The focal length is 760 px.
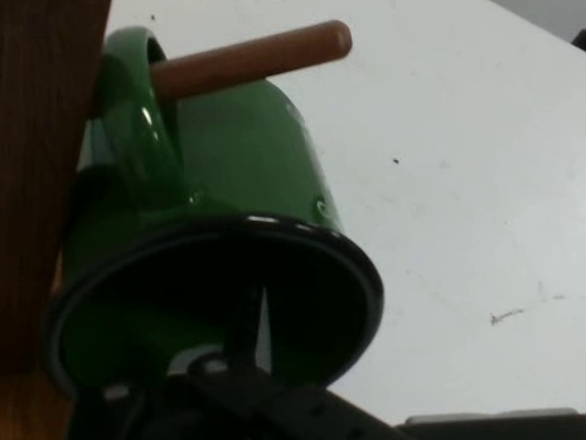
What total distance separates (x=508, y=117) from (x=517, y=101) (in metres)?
0.02

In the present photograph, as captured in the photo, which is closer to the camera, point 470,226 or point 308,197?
point 308,197

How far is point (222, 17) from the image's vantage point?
44.1 centimetres

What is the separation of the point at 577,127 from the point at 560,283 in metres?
0.14

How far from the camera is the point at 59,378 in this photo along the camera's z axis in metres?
0.20

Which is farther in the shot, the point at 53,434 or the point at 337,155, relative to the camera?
the point at 337,155

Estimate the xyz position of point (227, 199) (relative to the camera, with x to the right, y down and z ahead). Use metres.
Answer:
(-0.016, -0.005, 0.182)

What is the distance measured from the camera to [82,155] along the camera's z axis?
20.0 cm

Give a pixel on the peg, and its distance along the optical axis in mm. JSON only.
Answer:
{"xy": [255, 54], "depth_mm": 175}

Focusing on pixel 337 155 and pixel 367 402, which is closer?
pixel 367 402

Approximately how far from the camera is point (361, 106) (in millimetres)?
436

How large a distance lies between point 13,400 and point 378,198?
0.21 meters

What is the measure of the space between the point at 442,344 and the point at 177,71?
21.9 cm

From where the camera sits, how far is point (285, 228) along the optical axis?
18.0 cm

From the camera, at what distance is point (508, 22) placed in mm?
543

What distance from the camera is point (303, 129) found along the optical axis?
0.23 meters

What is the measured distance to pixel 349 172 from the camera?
400 millimetres

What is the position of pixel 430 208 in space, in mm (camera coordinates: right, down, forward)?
(73, -6, 404)
